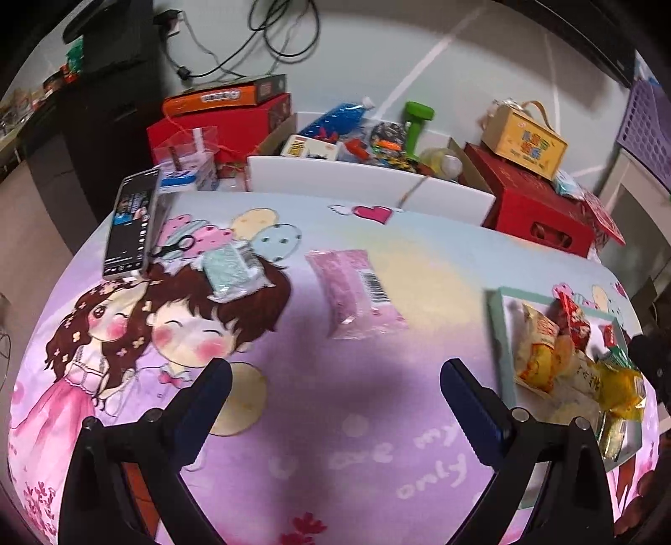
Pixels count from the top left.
Q1. Need to know how much deeper the spot at pixel 412,183 is than the spot at pixel 491,367. Report lengths in mm. Roughly is fine.
A1. 144 mm.

Q2. Say the depth of the spot at pixel 347,497. Report lengths in mm. Roughly is fine.
A2. 141 mm.

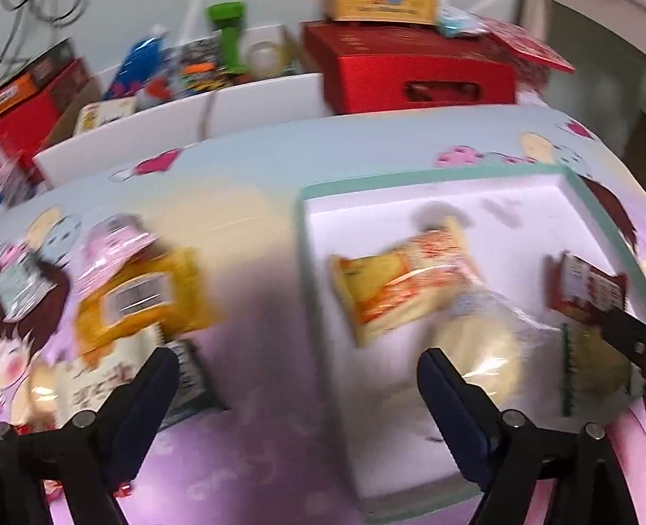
Q3. Need to know how much deeper the spot at pixel 54,208 is than the spot at pixel 467,244. Report lengths in mm. Roughly is fine.
A3. 39 mm.

Q4. Say the depth of the spot at pixel 393,456. Report lengths in mm. Roughly is fine.
A4. 161 mm.

